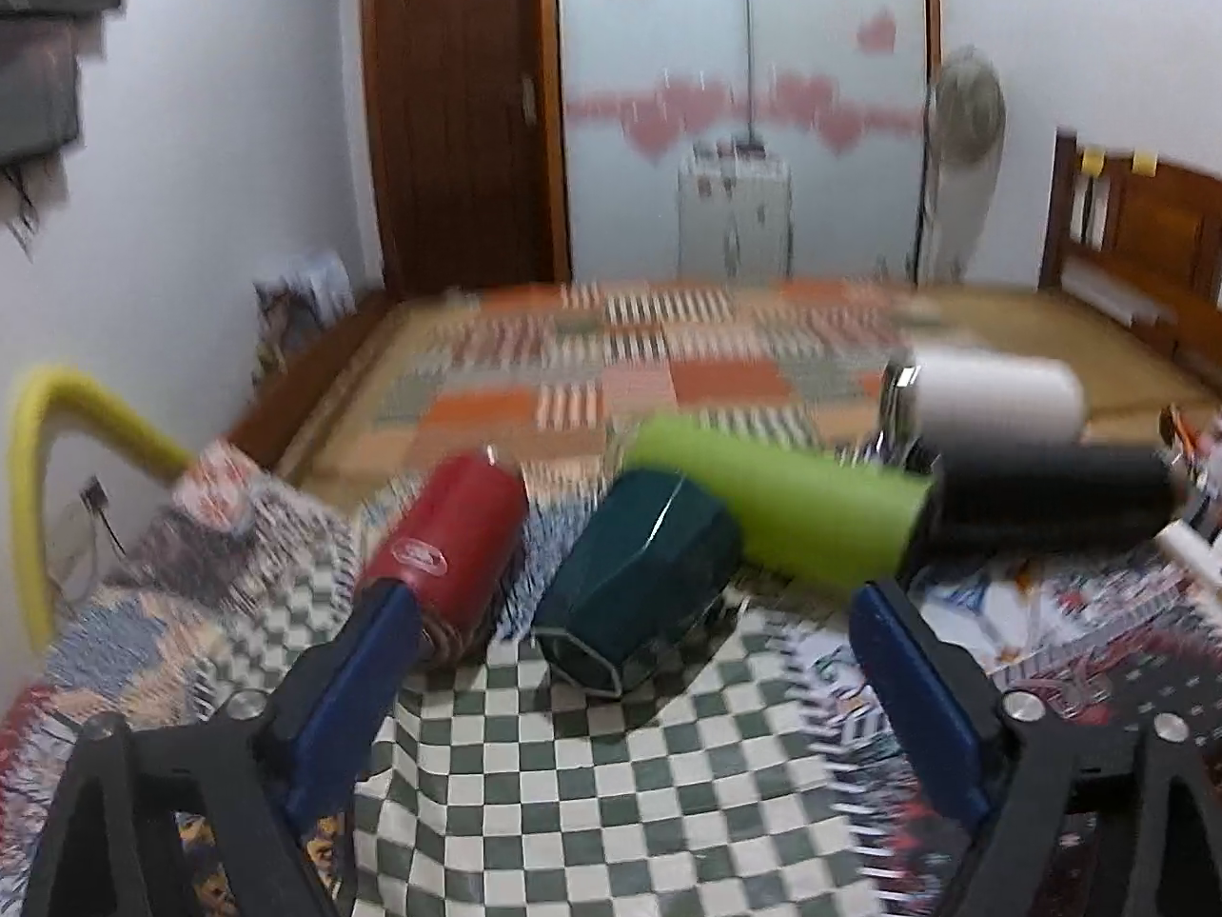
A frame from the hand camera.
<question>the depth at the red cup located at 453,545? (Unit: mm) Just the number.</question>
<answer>249</answer>
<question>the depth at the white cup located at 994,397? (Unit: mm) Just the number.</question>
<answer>312</answer>
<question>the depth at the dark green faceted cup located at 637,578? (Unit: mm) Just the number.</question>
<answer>222</answer>
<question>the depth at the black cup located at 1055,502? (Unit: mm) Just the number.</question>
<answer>257</answer>
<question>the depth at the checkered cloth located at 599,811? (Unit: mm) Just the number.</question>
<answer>183</answer>
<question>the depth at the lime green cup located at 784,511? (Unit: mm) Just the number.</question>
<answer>269</answer>
